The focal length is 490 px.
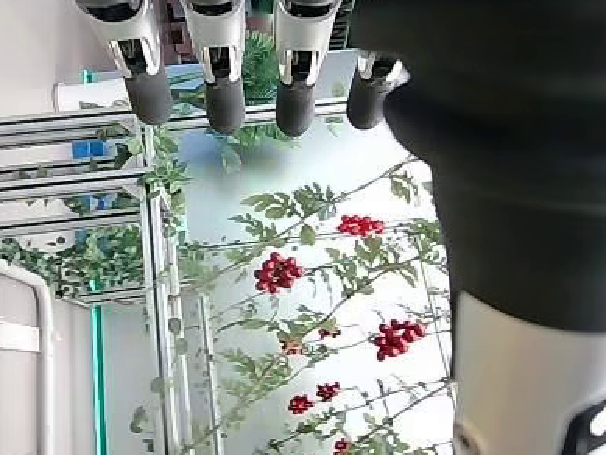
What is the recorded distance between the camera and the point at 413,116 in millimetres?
67

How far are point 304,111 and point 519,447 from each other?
0.455ft

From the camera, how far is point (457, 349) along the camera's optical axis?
8.0cm

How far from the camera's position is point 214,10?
0.129 m

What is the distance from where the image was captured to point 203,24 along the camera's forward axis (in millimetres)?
140

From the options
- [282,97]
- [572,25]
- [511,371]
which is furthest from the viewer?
[282,97]

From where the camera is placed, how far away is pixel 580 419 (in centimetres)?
7.1

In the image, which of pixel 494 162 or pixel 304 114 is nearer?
pixel 494 162

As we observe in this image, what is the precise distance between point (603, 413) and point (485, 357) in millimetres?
17

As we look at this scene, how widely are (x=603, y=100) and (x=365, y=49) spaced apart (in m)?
0.033

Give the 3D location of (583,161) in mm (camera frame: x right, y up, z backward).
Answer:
(30, 7, -56)

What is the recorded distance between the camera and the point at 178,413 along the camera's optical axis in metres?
0.797

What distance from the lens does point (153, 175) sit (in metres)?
0.888

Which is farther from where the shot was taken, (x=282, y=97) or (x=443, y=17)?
(x=282, y=97)

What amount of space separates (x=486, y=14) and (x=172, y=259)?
896 millimetres

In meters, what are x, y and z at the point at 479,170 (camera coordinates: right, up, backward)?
(0.021, 0.007, -0.062)

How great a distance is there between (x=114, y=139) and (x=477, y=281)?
970 millimetres

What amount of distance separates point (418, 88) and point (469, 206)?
1.7 centimetres

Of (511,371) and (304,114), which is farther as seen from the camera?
(304,114)

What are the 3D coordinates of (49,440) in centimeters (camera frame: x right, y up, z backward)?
(-71.6, -59.9, -129.8)

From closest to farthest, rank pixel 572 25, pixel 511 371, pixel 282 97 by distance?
pixel 572 25 < pixel 511 371 < pixel 282 97

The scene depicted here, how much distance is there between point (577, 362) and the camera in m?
0.067

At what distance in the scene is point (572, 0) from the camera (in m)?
0.050
